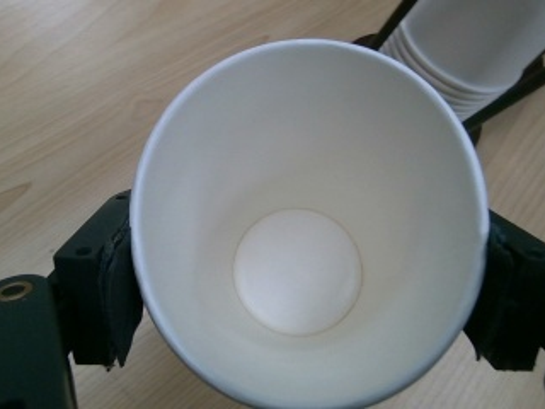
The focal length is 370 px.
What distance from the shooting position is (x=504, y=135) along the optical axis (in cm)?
27.7

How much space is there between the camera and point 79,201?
0.179m

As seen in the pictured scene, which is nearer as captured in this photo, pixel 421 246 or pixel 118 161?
pixel 421 246

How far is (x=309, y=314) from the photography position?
0.372 feet

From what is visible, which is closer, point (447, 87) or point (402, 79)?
point (402, 79)

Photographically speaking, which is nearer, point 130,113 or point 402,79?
point 402,79

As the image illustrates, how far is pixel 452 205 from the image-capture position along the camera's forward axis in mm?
86

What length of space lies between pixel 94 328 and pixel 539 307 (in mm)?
85

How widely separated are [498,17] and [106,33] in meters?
0.209

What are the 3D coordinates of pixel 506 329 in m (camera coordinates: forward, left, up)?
(0.075, -0.046, -0.025)

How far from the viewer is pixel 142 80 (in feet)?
0.703

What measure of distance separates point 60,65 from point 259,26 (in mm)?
131

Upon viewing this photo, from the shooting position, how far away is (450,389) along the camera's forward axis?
195 mm

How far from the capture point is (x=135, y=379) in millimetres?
158

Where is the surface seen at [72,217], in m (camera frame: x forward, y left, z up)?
(0.176, 0.099, -0.006)

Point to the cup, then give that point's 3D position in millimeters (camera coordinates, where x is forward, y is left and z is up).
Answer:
(305, 256), at (124, -11, -17)

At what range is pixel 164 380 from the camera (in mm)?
161

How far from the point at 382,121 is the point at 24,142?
0.590 feet
